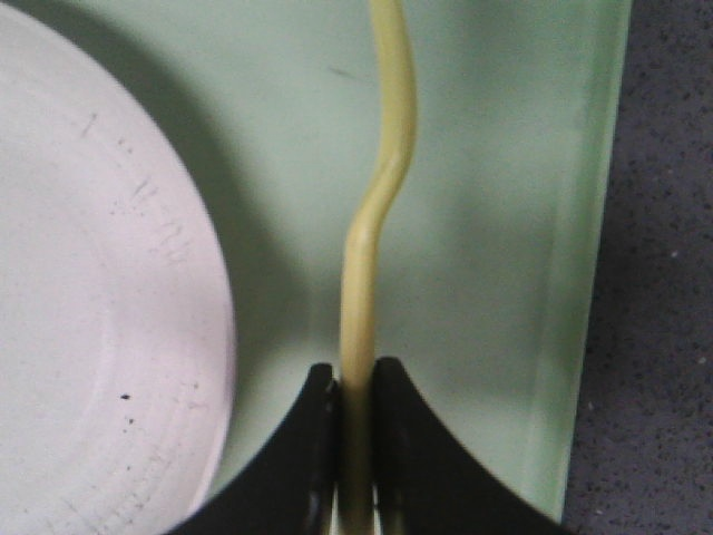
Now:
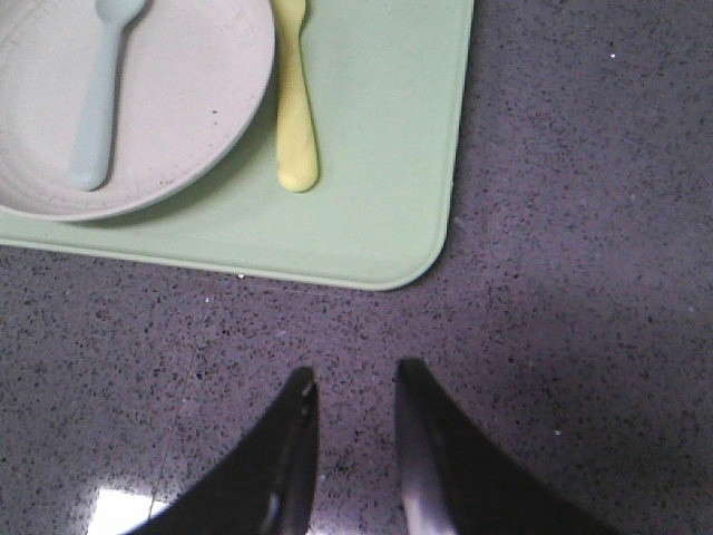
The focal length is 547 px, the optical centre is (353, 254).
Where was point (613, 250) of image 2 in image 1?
out of view
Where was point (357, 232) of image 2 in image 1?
out of view
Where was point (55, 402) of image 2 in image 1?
out of view
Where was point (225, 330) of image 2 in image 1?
out of view
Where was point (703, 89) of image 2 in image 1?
out of view
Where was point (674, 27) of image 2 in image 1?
out of view
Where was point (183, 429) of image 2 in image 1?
out of view
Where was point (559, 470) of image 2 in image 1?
out of view
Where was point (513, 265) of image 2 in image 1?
out of view
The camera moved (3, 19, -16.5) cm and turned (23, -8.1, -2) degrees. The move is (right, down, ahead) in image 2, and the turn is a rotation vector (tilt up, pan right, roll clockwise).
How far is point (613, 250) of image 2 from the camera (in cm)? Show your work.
Match in image 1: out of view, so can't triangulate
Estimated depth ≈ 27.0 cm
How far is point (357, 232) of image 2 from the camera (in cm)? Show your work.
Match in image 1: out of view, so can't triangulate
Estimated depth ≈ 28.5 cm
